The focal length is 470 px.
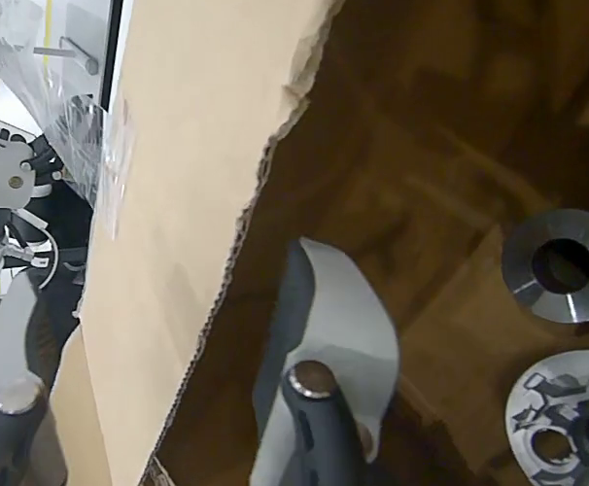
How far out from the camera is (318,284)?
99 mm

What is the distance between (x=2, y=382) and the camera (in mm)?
78

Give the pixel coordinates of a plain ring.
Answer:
[564, 266]

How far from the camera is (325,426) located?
78mm

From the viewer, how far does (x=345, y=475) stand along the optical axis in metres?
0.073

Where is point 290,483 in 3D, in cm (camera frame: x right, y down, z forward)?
(-0.1, 4.0, 7.9)

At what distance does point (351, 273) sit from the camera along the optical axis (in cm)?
10.4

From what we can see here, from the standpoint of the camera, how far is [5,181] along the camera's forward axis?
0.351 meters

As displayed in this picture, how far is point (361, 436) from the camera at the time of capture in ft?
0.285

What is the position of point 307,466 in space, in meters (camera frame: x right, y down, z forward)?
(0.002, 0.035, 0.074)

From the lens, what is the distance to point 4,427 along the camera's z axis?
0.068 meters
